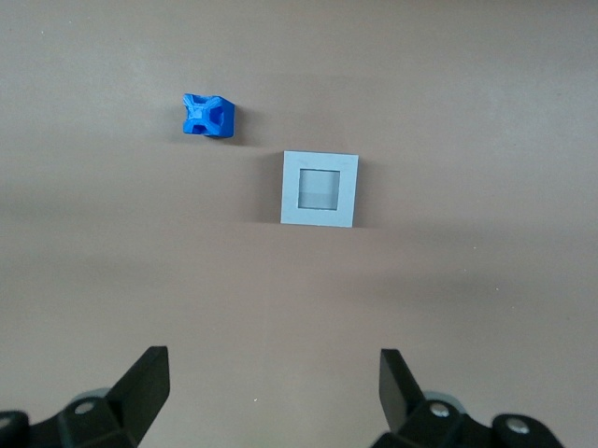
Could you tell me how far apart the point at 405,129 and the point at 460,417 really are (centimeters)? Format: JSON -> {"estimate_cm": 46.2}
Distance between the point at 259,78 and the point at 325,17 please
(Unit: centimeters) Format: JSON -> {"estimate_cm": 11.8}
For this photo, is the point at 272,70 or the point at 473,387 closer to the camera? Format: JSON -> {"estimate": "point at 272,70"}
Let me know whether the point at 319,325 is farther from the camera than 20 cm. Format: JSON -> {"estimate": true}
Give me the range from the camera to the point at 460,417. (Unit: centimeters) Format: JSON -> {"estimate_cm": 9.2}
